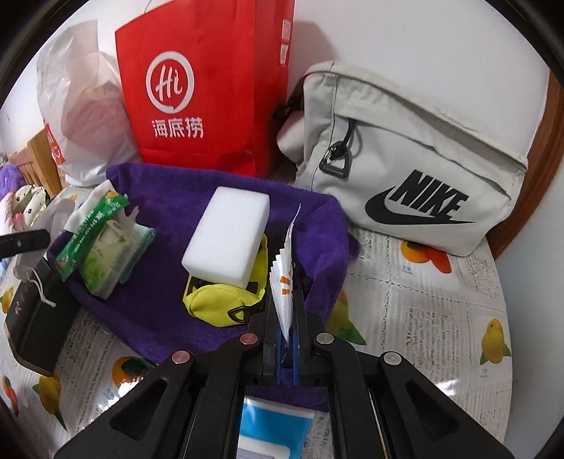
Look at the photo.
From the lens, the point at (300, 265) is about 19.1 cm away.
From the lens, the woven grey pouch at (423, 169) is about 18.0 cm away.
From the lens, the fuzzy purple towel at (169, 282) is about 18.9 cm away.
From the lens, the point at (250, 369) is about 6.1 cm away.
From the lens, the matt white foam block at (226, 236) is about 16.0 cm away.
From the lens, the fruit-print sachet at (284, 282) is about 10.3 cm away.
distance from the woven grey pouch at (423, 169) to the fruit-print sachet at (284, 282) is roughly 18.3 cm
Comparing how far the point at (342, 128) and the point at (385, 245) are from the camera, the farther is the point at (385, 245).
